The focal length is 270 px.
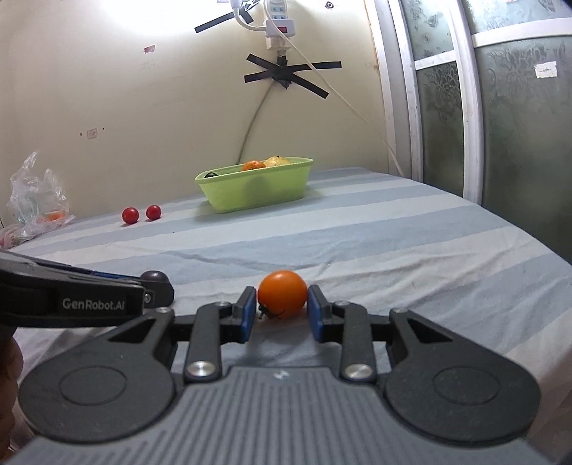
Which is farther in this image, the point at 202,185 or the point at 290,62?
the point at 290,62

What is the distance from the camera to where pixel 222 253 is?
0.237 m

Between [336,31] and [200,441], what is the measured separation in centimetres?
72.0

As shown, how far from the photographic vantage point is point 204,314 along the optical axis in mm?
87

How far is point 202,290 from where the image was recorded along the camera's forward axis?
18.8 cm

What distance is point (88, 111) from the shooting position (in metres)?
0.494

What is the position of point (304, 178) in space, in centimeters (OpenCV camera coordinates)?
(3.1, -7.3, 36.5)

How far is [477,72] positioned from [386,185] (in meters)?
0.251

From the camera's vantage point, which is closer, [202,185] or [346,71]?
[202,185]

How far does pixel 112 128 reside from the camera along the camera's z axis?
20.56 inches

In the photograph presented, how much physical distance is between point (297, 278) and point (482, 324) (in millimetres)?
115

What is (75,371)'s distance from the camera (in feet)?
0.142

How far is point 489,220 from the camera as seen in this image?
0.219 meters

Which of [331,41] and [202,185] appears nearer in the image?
[202,185]

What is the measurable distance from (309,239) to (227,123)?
0.433 metres

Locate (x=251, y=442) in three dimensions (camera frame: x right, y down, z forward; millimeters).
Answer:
(-5, 37, 36)

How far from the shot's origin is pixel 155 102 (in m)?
0.520
